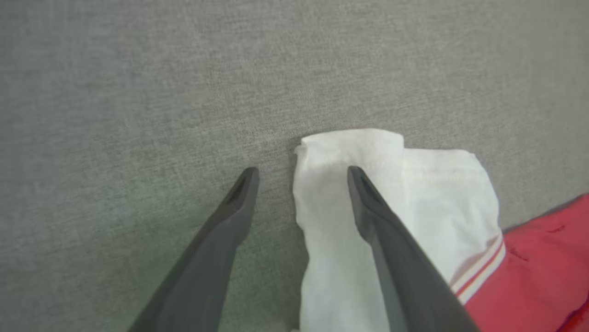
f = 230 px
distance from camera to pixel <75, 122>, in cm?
9.2 centimetres

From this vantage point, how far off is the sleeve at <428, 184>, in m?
0.123 metres

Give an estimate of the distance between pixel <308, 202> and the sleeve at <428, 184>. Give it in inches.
2.7 inches

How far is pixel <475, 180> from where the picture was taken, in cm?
12.5 centimetres

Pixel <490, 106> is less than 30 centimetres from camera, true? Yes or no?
Yes

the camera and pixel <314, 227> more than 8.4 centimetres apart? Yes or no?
Yes

